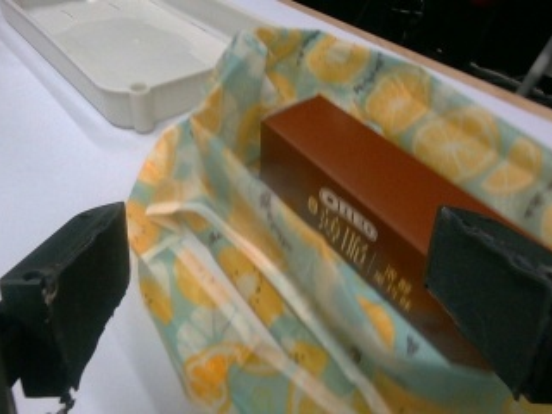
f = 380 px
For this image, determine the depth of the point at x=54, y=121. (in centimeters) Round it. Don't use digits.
twenty-nine centimetres
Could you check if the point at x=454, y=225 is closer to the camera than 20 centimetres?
yes
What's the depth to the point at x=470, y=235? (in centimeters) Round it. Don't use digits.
eight centimetres
